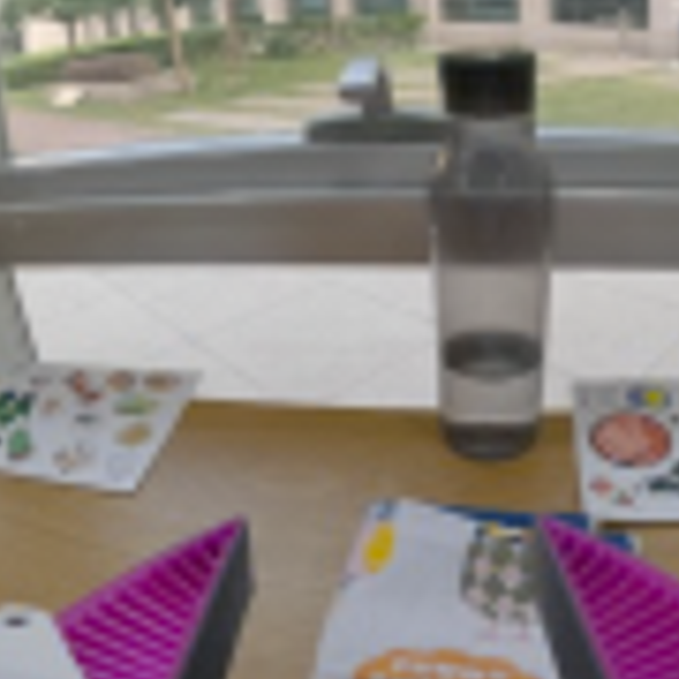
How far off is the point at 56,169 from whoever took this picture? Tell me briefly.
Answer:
The point at 56,169 sits 53.6cm from the camera.
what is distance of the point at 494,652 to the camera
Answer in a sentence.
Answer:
By my estimate, the point at 494,652 is 25.2cm from the camera.
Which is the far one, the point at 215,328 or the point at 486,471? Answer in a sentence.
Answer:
Ranking the point at 215,328 and the point at 486,471 by depth, the farther comes out as the point at 215,328.
